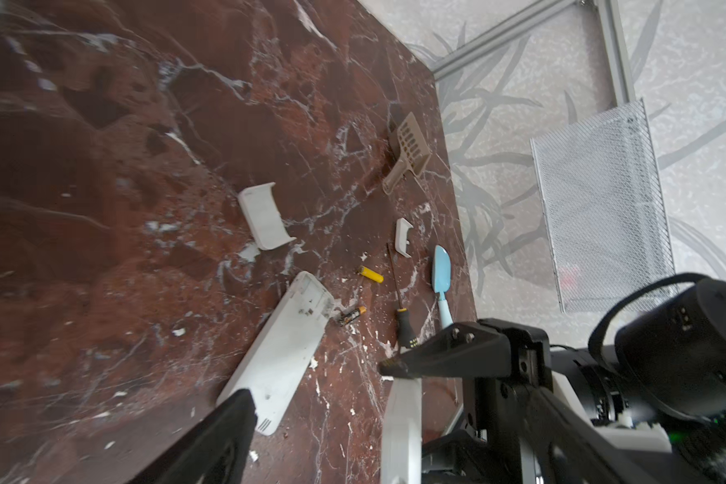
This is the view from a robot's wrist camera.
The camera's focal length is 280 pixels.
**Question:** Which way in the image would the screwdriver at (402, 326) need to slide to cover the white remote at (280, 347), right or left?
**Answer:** left

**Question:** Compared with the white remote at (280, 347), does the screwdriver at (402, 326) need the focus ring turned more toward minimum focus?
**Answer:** no

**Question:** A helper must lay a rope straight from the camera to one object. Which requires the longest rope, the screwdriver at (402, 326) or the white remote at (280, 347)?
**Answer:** the screwdriver

